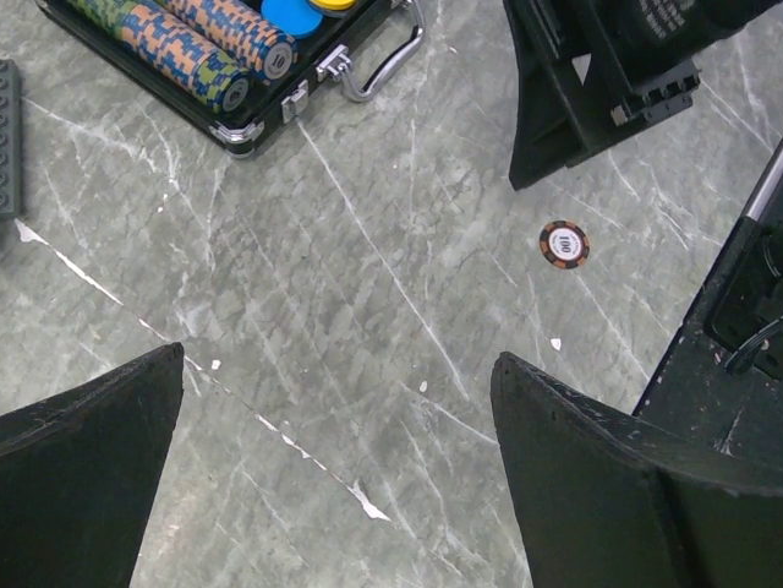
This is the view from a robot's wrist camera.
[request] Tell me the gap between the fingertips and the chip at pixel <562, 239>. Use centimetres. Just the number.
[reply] 31.7
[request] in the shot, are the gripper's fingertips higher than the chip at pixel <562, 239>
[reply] no
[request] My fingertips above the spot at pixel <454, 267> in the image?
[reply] no
